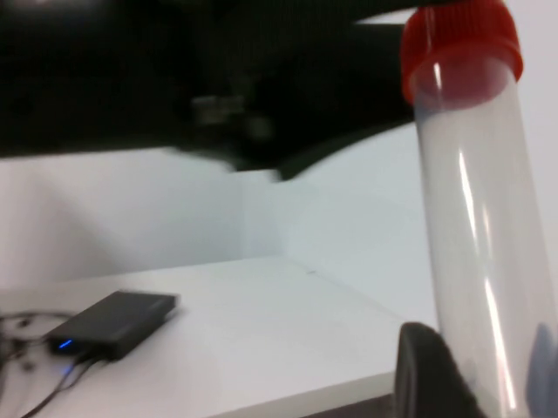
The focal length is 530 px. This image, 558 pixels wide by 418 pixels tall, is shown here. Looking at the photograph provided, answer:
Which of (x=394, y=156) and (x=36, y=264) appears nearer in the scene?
(x=394, y=156)

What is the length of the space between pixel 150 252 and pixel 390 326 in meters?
0.697

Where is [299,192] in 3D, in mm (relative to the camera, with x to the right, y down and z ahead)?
(64, -55, 1235)

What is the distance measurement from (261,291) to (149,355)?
13.18 inches

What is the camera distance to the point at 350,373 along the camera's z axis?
2.463 ft

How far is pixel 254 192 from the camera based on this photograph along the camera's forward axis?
1459 millimetres

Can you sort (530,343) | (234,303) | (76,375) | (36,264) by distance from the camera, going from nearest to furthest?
(530,343) < (76,375) < (234,303) < (36,264)

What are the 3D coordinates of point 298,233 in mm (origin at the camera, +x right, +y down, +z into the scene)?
(64, 43, 1277)

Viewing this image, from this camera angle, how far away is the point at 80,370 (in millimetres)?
775

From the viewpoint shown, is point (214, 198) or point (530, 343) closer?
point (530, 343)

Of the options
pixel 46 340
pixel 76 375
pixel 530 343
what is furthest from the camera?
pixel 46 340

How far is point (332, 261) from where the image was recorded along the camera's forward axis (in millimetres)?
1151

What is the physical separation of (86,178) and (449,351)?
1.266 meters

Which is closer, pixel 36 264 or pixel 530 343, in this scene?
pixel 530 343

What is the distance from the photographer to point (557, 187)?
23.88 inches

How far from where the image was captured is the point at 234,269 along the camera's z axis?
125.8 cm

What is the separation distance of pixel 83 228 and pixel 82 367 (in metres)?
0.564

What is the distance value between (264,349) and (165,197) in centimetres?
64.9

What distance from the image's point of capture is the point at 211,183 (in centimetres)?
141.8

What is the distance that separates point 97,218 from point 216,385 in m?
0.708

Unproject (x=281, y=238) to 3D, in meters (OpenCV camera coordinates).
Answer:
(0.024, 0.058, 1.364)

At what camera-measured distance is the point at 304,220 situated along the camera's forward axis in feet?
4.064

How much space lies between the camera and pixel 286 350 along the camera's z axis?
2.708ft
